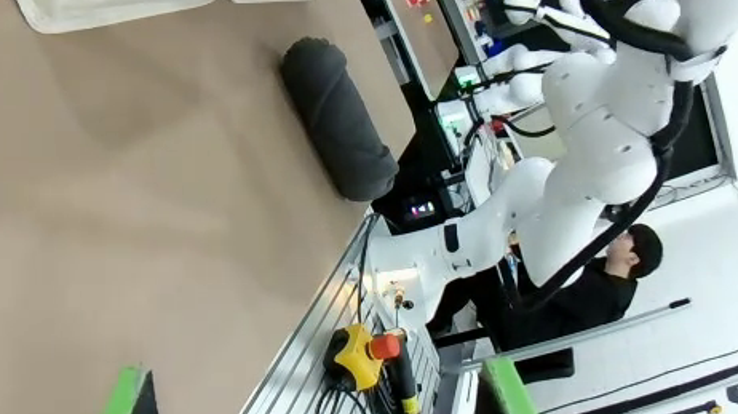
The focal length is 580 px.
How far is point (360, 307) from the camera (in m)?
1.004
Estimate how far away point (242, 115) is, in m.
0.581
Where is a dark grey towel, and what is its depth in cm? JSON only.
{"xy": [361, 167], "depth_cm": 69.2}
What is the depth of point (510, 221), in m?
1.006
